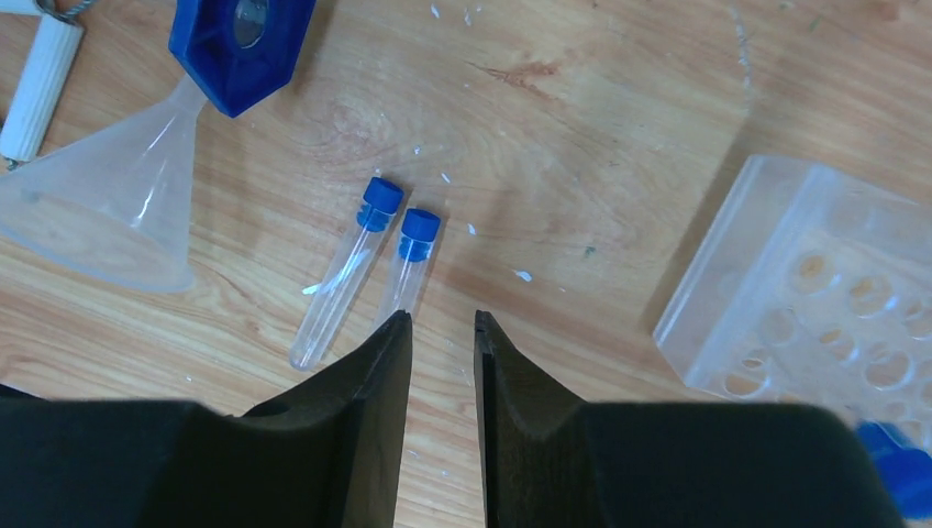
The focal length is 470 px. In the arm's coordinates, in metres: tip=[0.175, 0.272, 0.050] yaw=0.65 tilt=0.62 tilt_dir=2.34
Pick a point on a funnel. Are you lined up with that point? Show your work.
Funnel: pixel (95, 202)
Where the gripper would land if lowered vertically: (454, 289)
Gap right in the image ≈ -0.141 m
Gap up in the image ≈ 0.033 m
Image right, in the arm's axes = (cos(yaw), sin(yaw)) = (cos(0.65), sin(0.65)) = (0.796, 0.605)
Image up, in the arm's axes = (-sin(yaw), cos(yaw)) = (-0.605, 0.796)
Move = gap right × image right + gap up × image up = -0.141 × (0.796, 0.605) + 0.033 × (-0.605, 0.796) = (-0.132, -0.059) m
Target = tip + move = (0.175, 0.272) + (-0.132, -0.059) = (0.043, 0.213) m
Distance to move = √((-0.132)² + (-0.059)²) = 0.145 m
Lined up (within 0.02 m)? 0.145 ≥ 0.02, so no
